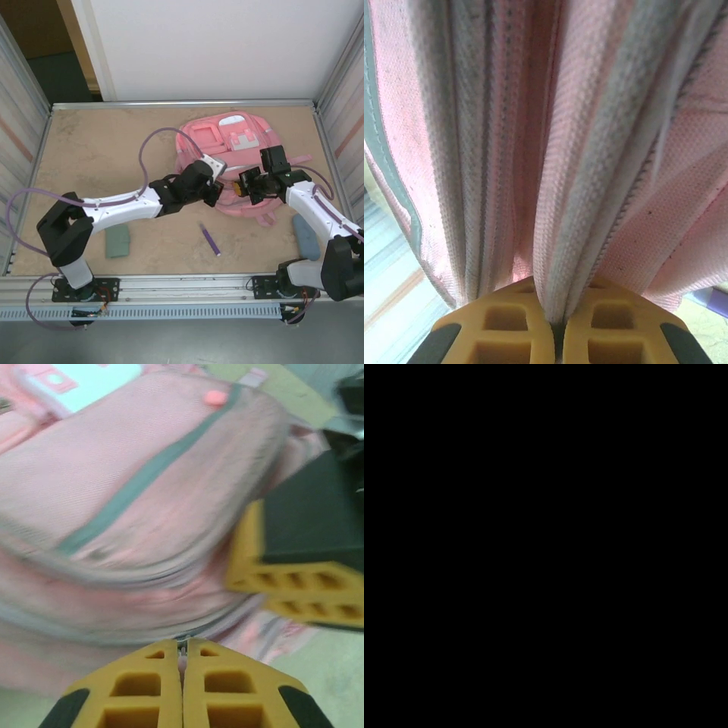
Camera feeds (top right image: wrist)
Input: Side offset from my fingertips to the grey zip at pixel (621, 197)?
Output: 1.2 cm right.
